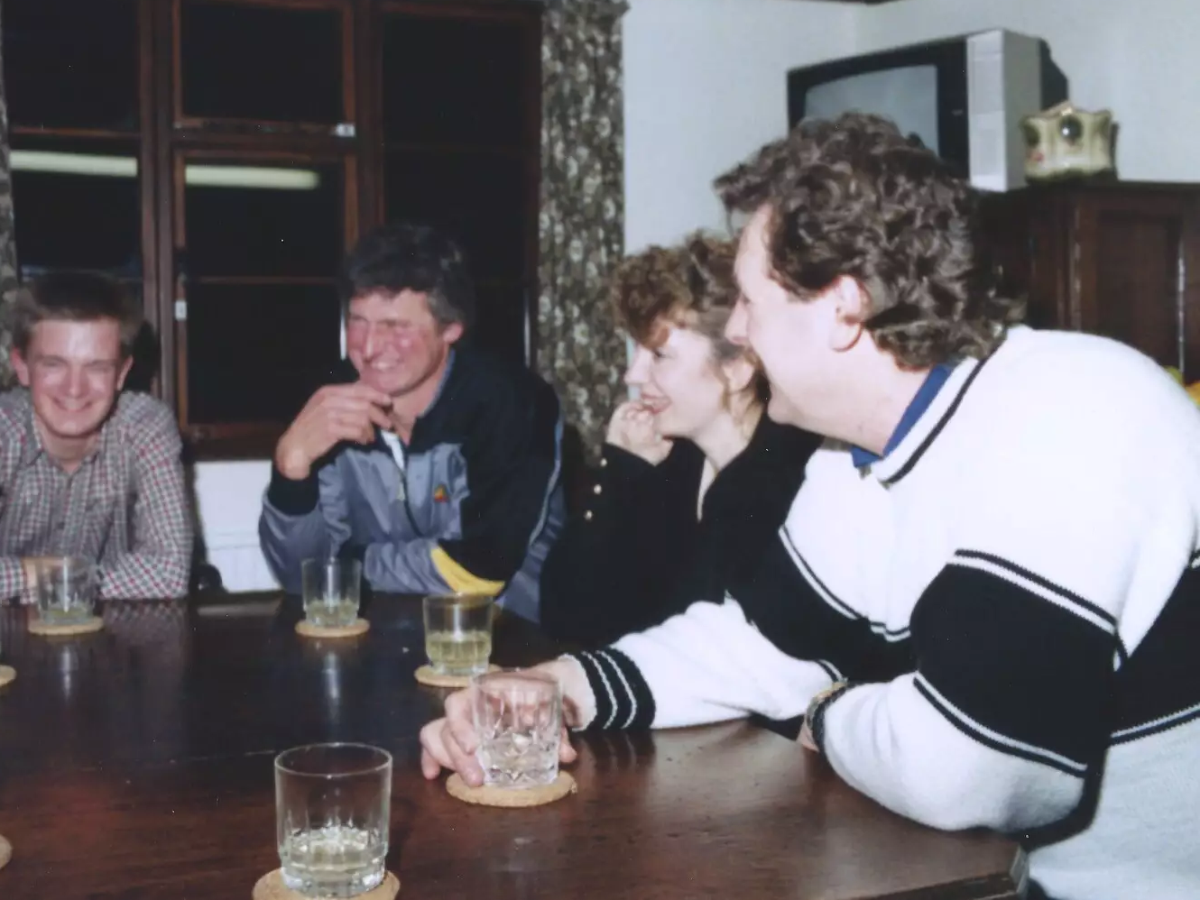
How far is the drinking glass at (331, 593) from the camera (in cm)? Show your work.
Edges: (331, 558), (331, 628)
Physical span ≈ 10.6 cm
Span in pixels = 628 − 558 = 70 px
Focal length ≈ 1300 px
Distance = focal length × physical span ÷ span in pixels = 1300 × 10.6 ÷ 70 = 196.9 cm
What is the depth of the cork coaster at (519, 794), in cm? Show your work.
Edges: (447, 792), (577, 788)
Physical span ≈ 11.9 cm
Span in pixels = √((577 − 447)² + (792 − 788)²) = 130 px
Distance = focal length × physical span ÷ span in pixels = 1300 × 11.9 ÷ 130 = 119.0 cm
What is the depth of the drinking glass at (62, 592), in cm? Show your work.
Edges: (66, 557), (66, 626)
Physical span ≈ 10.4 cm
Span in pixels = 626 − 557 = 69 px
Distance = focal length × physical span ÷ span in pixels = 1300 × 10.4 ÷ 69 = 195.9 cm
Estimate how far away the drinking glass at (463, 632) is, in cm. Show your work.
Edges: (460, 595), (461, 677)
Physical span ≈ 10.5 cm
Span in pixels = √((461 − 460)² + (677 − 595)²) = 82 px
Distance = focal length × physical span ÷ span in pixels = 1300 × 10.5 ÷ 82 = 166.5 cm
